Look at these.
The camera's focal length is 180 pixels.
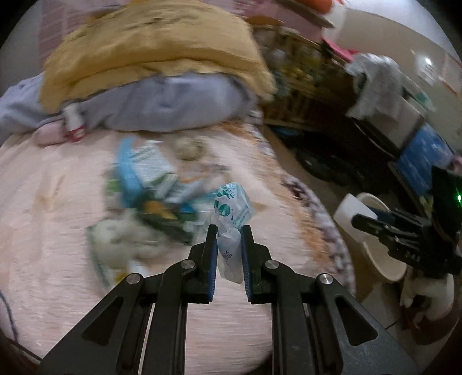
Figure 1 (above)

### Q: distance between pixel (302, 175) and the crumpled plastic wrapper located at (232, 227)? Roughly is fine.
32 cm.

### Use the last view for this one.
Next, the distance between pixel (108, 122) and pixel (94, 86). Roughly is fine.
11 cm.

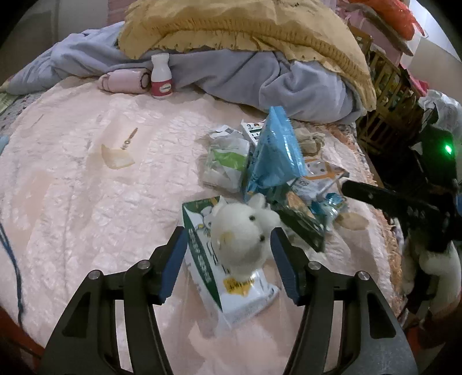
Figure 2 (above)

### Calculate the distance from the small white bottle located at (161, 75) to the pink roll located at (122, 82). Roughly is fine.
11 cm.

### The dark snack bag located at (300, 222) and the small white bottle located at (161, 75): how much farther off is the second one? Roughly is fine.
15 cm.

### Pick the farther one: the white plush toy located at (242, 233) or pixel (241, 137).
Pixel (241, 137).

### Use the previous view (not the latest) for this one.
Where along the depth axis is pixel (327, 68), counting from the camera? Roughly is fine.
82 cm.

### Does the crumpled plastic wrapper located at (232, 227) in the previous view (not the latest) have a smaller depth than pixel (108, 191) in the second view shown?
Yes.

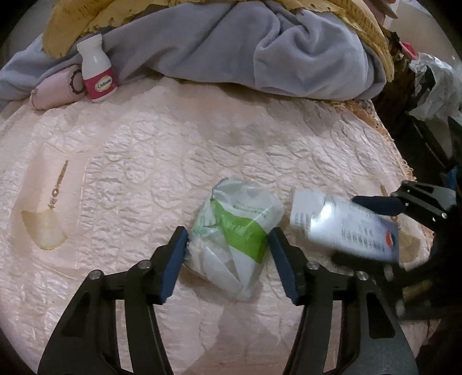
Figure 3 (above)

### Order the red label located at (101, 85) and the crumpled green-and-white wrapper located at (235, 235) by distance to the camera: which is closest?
The crumpled green-and-white wrapper.

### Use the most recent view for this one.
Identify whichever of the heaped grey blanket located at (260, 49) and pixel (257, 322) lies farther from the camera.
The heaped grey blanket located at (260, 49).

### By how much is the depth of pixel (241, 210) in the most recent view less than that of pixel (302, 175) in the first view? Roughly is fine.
27 cm.

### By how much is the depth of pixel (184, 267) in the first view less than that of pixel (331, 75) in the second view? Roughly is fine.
18 cm.

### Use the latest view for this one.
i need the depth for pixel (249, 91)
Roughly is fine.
21 cm.

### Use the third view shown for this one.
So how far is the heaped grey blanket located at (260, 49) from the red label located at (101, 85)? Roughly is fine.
22 cm.

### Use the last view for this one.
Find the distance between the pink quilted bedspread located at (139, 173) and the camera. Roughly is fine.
14 cm.

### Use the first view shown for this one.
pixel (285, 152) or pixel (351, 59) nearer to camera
Pixel (285, 152).

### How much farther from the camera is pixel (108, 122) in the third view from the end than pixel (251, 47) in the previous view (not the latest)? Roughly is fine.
7 cm.

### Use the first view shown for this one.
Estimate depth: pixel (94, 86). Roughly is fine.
28 cm.

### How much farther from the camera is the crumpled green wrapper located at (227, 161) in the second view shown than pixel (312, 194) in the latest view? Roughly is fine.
11 cm.

